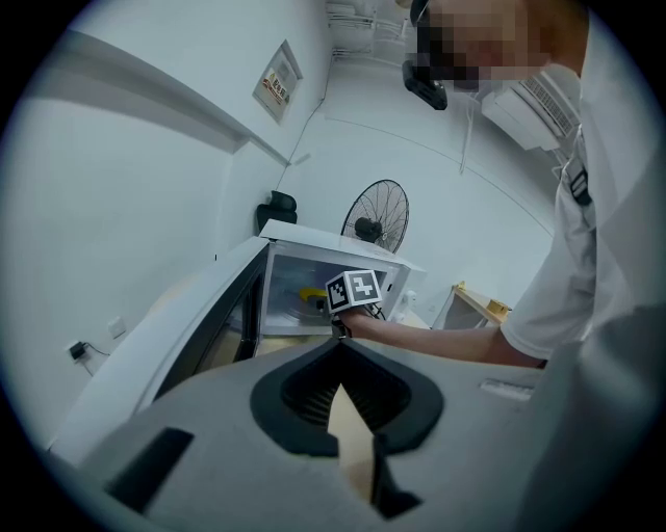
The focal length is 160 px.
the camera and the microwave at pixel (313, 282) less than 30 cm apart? no
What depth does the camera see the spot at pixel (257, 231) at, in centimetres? Maybe 138.6 cm.
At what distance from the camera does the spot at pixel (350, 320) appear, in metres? Somewhere near 0.297 m.
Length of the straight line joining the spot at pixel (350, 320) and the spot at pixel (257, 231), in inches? That's roughly 55.1 in.
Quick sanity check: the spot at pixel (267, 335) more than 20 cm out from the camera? yes
